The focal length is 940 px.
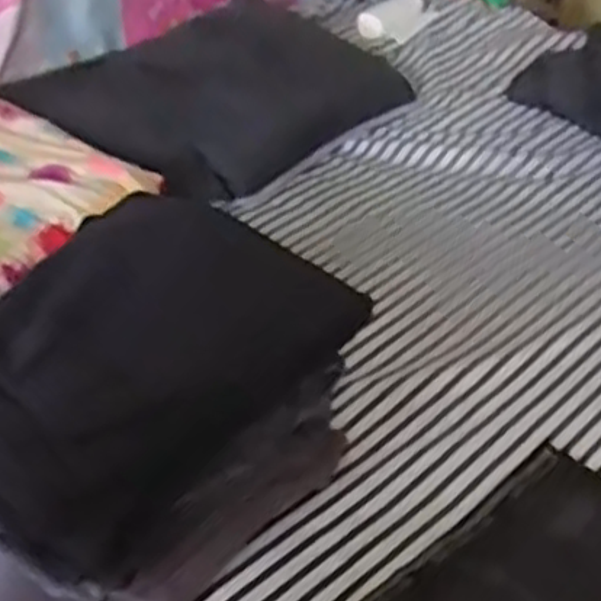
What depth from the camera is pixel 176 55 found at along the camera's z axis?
1.379 meters

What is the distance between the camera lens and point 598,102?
1393 mm

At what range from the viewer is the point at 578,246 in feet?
4.099

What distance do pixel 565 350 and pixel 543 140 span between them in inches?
18.91

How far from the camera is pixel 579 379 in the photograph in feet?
3.336

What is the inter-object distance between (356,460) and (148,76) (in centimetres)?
69.5

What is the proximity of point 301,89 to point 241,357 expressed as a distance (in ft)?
2.710

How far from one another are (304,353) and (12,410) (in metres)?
0.228

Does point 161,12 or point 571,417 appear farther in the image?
point 161,12

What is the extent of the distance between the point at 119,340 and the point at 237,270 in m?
0.112

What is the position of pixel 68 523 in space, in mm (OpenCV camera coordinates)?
(-166, 160, 661)

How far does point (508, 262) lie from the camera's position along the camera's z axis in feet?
4.001

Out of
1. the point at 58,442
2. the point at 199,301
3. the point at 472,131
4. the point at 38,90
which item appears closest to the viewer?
the point at 58,442

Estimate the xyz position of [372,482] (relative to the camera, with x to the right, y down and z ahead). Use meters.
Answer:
(0.066, 0.170, 0.875)

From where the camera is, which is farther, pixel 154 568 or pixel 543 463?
pixel 543 463

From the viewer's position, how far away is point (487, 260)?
121.9cm

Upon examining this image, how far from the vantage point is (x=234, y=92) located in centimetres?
138.0

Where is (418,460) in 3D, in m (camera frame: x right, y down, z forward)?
(0.113, 0.155, 0.908)

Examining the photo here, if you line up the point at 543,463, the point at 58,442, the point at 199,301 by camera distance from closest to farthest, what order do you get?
1. the point at 58,442
2. the point at 199,301
3. the point at 543,463

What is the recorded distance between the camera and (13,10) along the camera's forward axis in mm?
1356

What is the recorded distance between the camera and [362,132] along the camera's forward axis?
4.683 feet

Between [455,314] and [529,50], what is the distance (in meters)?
0.738
